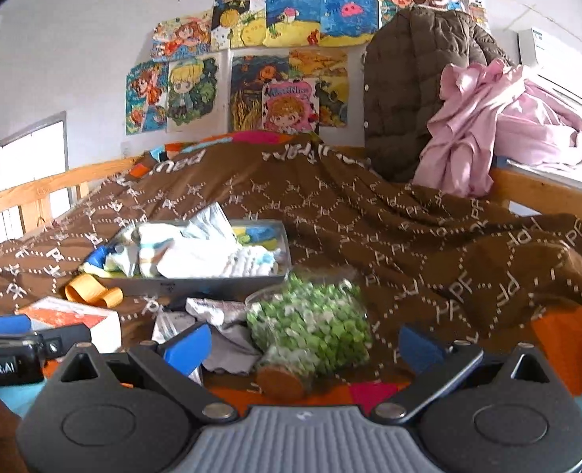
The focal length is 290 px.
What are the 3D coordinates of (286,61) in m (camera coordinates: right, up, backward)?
(-0.029, 0.779, -1.144)

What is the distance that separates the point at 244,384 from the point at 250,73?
1268 mm

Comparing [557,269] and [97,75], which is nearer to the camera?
[557,269]

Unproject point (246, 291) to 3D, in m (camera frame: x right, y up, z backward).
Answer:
(-0.063, -0.077, -0.413)

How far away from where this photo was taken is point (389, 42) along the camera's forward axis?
780 millimetres

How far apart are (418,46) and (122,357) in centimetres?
97.1

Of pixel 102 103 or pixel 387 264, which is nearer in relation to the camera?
pixel 387 264

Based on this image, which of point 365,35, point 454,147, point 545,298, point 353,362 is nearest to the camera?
point 545,298

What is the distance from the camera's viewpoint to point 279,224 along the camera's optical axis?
636 millimetres

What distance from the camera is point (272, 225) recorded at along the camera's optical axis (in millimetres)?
642

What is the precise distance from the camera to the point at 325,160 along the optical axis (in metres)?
0.77

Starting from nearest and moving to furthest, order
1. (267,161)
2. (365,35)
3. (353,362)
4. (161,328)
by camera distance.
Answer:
(353,362) → (161,328) → (267,161) → (365,35)

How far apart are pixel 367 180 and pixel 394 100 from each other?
0.36 m

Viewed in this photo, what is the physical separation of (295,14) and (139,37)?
0.80 metres

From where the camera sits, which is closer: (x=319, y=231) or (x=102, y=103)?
(x=319, y=231)

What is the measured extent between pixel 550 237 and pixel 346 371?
0.27m

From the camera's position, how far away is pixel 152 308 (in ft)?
1.20

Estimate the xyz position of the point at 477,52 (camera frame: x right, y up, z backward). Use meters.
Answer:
(0.574, 0.598, -0.654)

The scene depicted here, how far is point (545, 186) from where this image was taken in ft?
1.09

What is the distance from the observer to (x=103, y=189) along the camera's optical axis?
795 mm

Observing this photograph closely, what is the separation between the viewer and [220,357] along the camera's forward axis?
29.7 cm

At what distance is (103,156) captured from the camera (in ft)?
4.31

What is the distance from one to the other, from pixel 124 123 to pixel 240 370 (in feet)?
4.78
